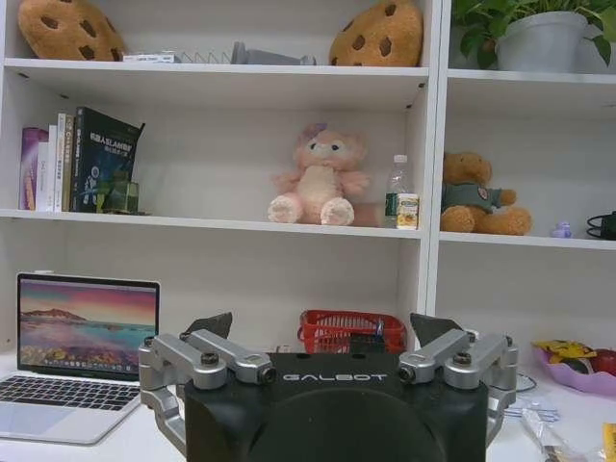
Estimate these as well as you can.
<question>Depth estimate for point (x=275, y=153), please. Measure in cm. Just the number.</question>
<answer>105.3</answer>
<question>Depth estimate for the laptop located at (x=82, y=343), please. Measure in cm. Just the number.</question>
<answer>75.3</answer>
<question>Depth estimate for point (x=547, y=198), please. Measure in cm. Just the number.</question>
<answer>101.2</answer>
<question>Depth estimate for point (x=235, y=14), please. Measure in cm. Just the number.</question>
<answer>104.0</answer>
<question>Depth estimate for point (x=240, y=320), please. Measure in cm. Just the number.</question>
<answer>105.9</answer>
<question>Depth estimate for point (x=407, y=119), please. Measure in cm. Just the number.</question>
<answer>100.5</answer>
